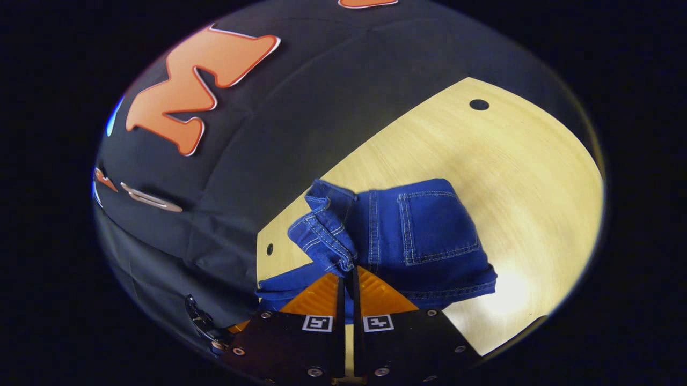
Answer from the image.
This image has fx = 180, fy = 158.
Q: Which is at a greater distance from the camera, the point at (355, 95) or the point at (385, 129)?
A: Of the point at (355, 95) and the point at (385, 129), the more distant from the viewpoint is the point at (385, 129).
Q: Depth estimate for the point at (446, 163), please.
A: From the look of it, the point at (446, 163) is 286 mm from the camera.
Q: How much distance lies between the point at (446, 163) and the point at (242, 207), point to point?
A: The Euclidean distance from the point at (446, 163) to the point at (242, 207) measures 618 mm.
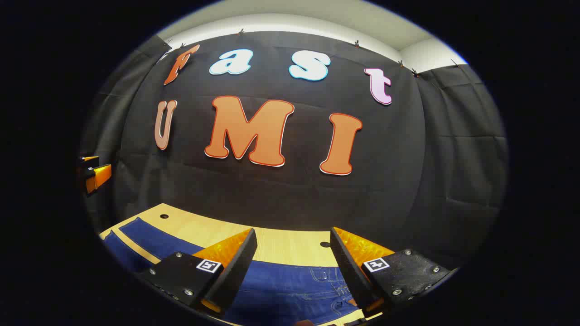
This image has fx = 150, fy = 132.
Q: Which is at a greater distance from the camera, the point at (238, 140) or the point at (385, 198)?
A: Of the point at (238, 140) and the point at (385, 198), the more distant from the viewpoint is the point at (385, 198).
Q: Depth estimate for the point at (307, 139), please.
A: From the look of it, the point at (307, 139) is 578 mm from the camera.
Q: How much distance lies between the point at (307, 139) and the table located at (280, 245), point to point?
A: The Euclidean distance from the point at (307, 139) to the table located at (280, 245) measures 525 mm.
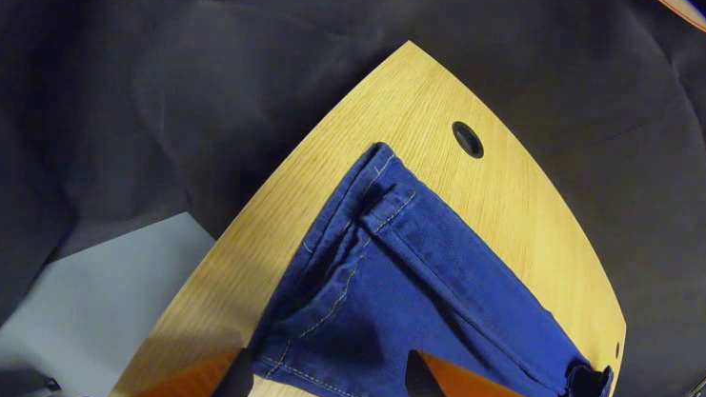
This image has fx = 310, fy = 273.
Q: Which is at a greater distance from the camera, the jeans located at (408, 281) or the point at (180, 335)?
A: Of the jeans located at (408, 281) and the point at (180, 335), the more distant from the viewpoint is the jeans located at (408, 281).
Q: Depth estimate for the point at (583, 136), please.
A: From the look of it, the point at (583, 136) is 354 mm from the camera.
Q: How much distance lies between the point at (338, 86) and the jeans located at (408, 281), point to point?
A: The Euclidean distance from the point at (338, 86) to the jeans located at (408, 281) measures 332 mm.
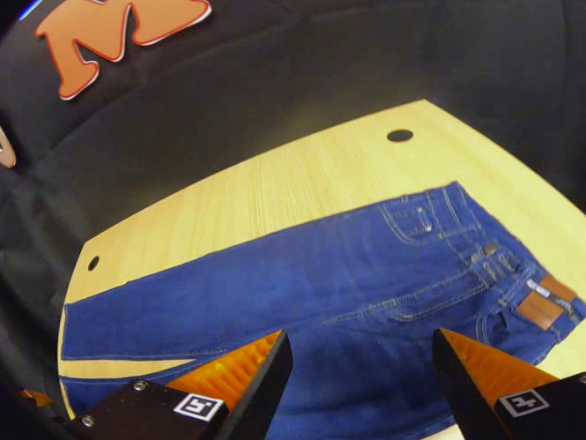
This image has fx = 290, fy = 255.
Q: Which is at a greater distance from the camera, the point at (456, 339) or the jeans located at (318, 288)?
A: Of the point at (456, 339) and the jeans located at (318, 288), the more distant from the viewpoint is the jeans located at (318, 288).
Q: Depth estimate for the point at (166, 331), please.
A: From the look of it, the point at (166, 331) is 360 mm from the camera.
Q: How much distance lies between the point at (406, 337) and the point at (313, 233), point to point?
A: The Euclidean distance from the point at (406, 337) to the point at (313, 233) measures 211 mm.
